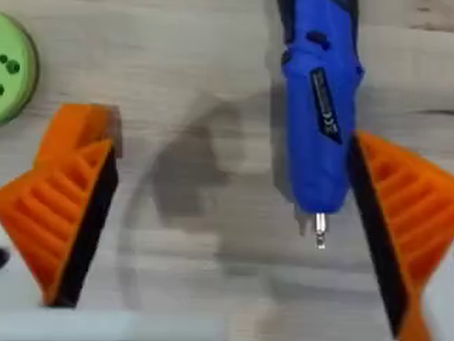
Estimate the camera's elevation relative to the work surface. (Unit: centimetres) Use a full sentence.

The lens's height over the work surface is 37.9 centimeters.

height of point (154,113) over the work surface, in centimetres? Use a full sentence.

Relative to the work surface, the height of point (154,113) is 0.0 centimeters.

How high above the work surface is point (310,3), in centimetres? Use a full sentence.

Relative to the work surface, the height of point (310,3) is 3.6 centimeters.

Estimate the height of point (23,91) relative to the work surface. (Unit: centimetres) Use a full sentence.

Measured up from the work surface, point (23,91) is at 1.7 centimeters.

